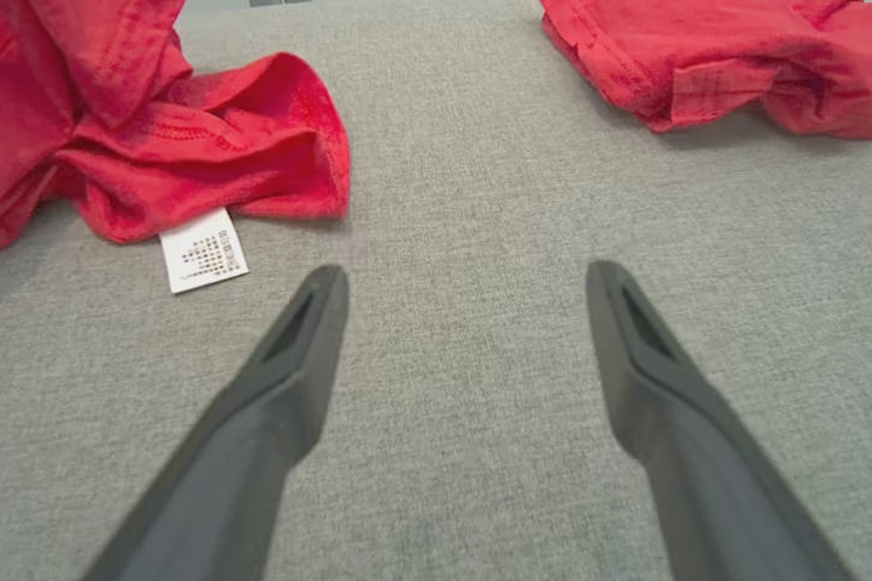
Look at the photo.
Which direction on screen, down or up, brings the red cloth near x=701, y=30 to the white label?
down
Along the horizontal axis of the image, is the white label left or right of the red cloth near x=701, y=30?
left
With an aperture of 0.051 m, is the gripper too narrow for the white label? Return a boolean.
false
